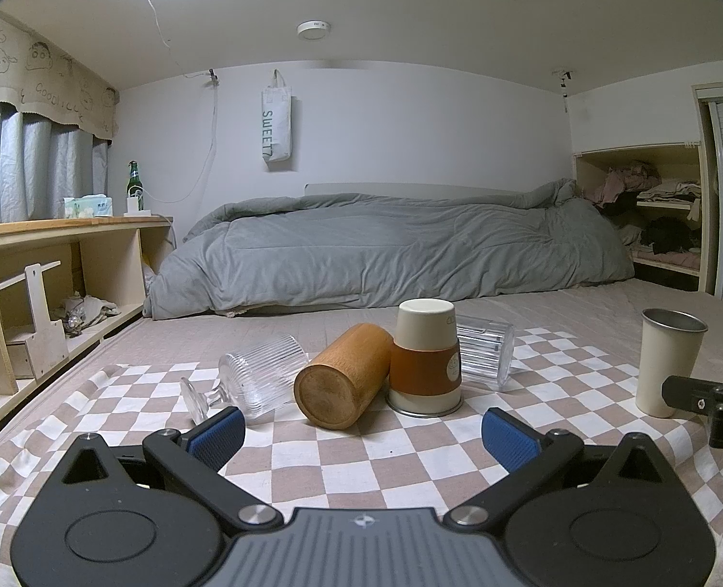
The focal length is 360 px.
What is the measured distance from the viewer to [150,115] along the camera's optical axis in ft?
3.88

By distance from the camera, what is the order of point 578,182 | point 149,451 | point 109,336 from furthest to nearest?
1. point 578,182
2. point 109,336
3. point 149,451

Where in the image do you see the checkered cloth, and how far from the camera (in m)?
[344, 456], 0.271 m

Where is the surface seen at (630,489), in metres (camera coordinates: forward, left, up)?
(0.052, -0.058, -0.040)

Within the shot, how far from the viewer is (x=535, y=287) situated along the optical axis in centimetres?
114.8

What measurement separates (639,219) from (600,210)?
0.775 ft

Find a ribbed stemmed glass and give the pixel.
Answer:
(253,379)

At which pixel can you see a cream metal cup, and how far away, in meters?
(667, 360), 0.248 meters

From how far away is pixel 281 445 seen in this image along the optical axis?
28.5cm

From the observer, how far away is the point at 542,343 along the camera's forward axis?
0.49 metres

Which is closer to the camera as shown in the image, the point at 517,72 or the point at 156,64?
the point at 156,64

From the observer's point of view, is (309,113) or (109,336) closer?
(109,336)

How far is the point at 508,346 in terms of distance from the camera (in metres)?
0.36

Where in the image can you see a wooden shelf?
(51, 263)

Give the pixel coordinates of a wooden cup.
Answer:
(343, 377)

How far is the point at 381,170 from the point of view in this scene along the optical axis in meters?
1.41

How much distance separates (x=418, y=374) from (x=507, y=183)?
4.799 ft

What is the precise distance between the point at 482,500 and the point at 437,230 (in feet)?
4.03

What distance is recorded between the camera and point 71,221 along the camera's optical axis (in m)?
0.59

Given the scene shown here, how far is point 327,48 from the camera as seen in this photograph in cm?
116.9

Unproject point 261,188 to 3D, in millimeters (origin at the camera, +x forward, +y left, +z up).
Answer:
(1338, 389, 419)

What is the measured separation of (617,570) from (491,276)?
1.18 metres

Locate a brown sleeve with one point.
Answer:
[426,360]
